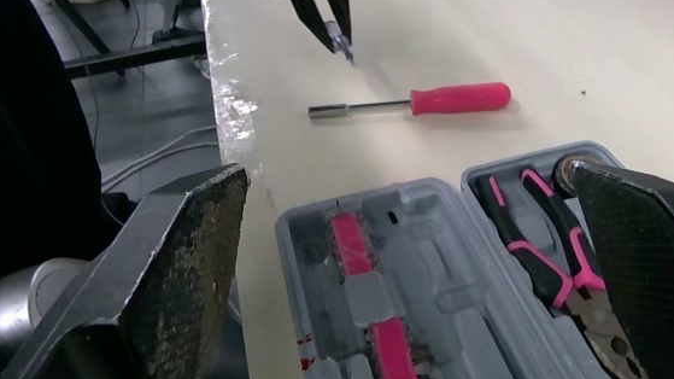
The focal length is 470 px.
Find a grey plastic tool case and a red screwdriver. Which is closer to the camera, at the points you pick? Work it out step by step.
Grey plastic tool case: pixel (517, 375), depth: about 23.5 cm
Red screwdriver: pixel (480, 95), depth: about 38.4 cm
Compare the depths: 23.5 < 38.4
Closer: grey plastic tool case
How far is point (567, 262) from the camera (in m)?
0.28
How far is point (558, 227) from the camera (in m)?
0.29
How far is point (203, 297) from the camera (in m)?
0.07
